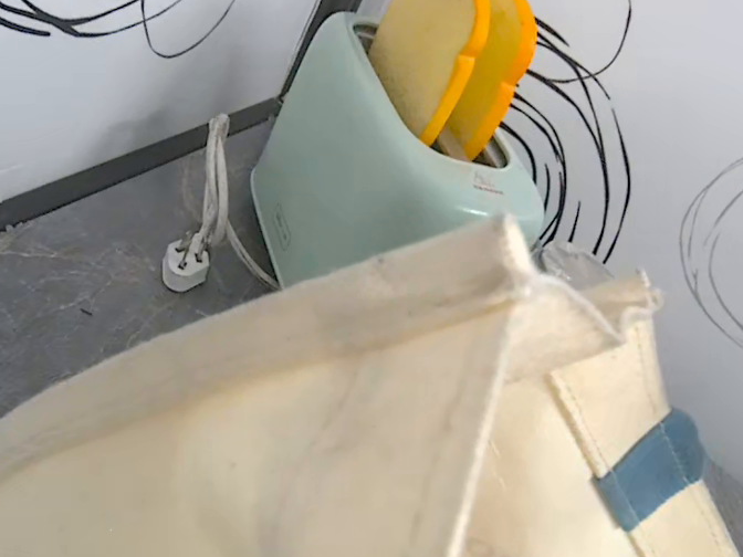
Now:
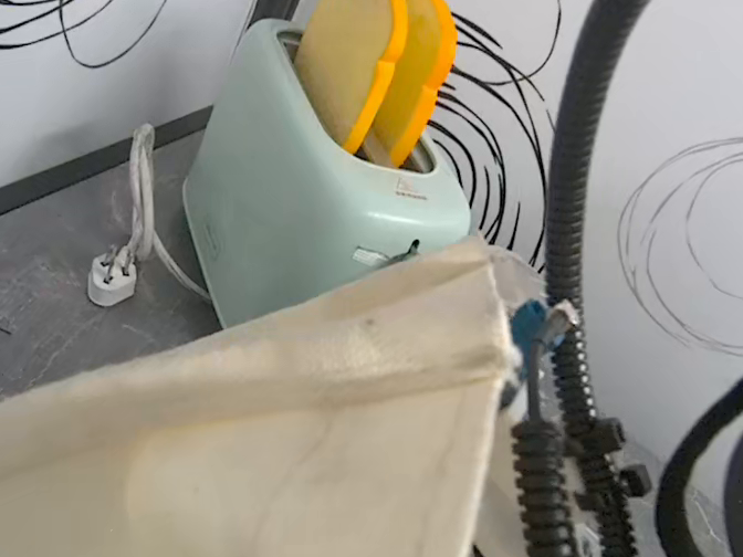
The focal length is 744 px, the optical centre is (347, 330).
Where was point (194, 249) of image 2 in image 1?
[262, 237]
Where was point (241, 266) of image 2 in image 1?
[309, 255]
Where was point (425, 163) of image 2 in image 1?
[498, 157]
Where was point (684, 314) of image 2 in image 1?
out of view
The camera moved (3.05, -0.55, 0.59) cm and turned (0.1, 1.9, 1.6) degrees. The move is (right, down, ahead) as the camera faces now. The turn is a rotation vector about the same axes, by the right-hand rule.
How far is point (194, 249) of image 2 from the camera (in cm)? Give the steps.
Same point in image 1: (262, 237)
Lens distortion: small
Corrected for the turn = (262, 237) rotated by (-0.1, -1.9, -1.6) degrees = (234, 241)
Shift in x = 234 − 194 = 40 px
Pixels from centre = 234 − 347 = -113 px
Depth = (focal length × move right − pixels from centre × move ahead) / shift = (744 × 3.05 − (-113) × 0.59) / 40 = (2269.2 − (-66.67)) / 40 = 2335.87 / 40 = 58.4 cm
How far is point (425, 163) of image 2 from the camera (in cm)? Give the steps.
Same point in image 1: (498, 157)
Lens distortion: small, but non-square pixels can throw off triangulation
Depth by eye ≈ 51.5 cm
